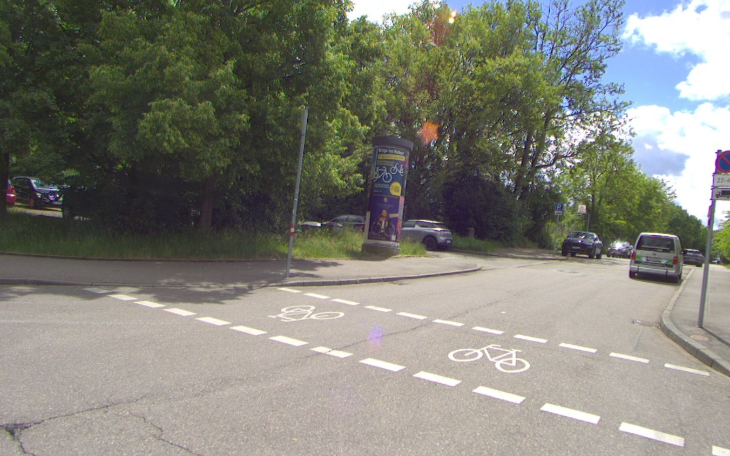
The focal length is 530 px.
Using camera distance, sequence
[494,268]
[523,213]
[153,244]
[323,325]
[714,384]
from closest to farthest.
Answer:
[714,384], [323,325], [153,244], [494,268], [523,213]

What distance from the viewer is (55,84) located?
15.2 meters

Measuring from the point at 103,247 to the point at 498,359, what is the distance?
10.8 m

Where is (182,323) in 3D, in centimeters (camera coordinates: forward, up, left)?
(737, -127, 251)

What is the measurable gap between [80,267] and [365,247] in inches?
491

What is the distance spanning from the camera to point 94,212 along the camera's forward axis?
16389 mm

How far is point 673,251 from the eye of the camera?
19.8 metres

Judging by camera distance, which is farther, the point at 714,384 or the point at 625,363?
the point at 625,363

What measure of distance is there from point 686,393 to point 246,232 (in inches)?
562

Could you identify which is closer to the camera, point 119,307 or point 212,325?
point 212,325

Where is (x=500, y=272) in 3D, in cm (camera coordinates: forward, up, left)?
(1898, -154, -489)

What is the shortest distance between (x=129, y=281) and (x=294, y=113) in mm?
5569

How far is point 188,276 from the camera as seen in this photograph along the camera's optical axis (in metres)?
11.4

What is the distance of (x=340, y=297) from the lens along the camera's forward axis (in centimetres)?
1058

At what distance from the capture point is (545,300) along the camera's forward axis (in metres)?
12.4

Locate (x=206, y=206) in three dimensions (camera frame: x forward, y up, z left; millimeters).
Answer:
(17771, 660, 5220)

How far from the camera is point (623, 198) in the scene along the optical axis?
223 feet

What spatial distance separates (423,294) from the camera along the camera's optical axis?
11906 millimetres

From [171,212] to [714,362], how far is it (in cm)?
1500

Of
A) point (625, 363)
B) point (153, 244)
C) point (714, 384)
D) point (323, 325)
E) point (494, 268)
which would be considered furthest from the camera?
point (494, 268)

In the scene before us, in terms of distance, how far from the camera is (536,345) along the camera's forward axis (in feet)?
25.7

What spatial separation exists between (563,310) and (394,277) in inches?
170

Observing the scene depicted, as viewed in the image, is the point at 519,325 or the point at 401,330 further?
the point at 519,325
